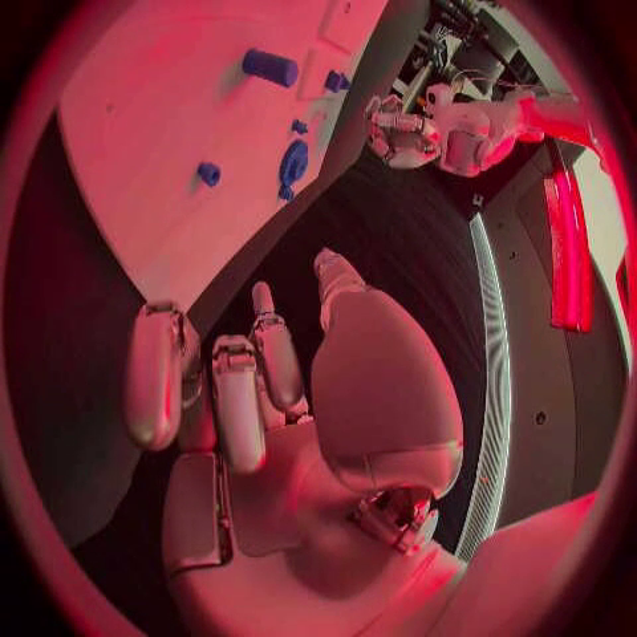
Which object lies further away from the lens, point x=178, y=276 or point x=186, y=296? point x=186, y=296
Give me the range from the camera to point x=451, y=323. approx. 117.5 cm
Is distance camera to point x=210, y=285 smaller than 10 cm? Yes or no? no
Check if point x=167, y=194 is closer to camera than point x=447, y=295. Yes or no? yes
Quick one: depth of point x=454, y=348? approx. 113.5 cm
